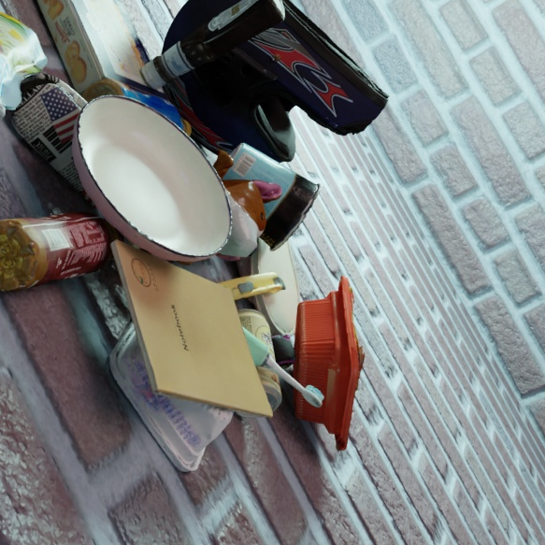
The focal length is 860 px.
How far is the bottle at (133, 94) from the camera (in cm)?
106.5
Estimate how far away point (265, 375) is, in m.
0.941
